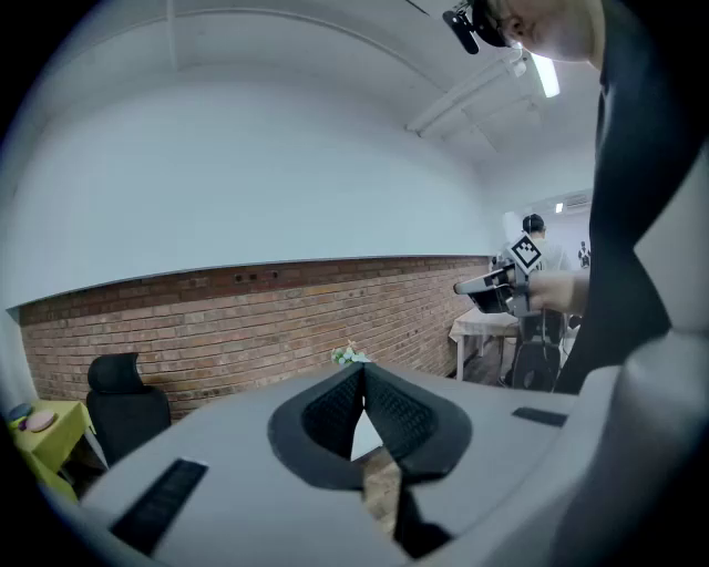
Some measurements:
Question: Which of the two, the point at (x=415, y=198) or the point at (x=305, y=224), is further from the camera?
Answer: Of the point at (x=415, y=198) and the point at (x=305, y=224), the one with the larger depth is the point at (x=415, y=198).

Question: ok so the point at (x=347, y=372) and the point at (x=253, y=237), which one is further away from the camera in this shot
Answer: Of the pair the point at (x=347, y=372) and the point at (x=253, y=237), the one farther out is the point at (x=253, y=237).

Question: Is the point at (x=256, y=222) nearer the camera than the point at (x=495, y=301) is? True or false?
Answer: false

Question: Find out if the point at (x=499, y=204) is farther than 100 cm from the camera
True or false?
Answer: true

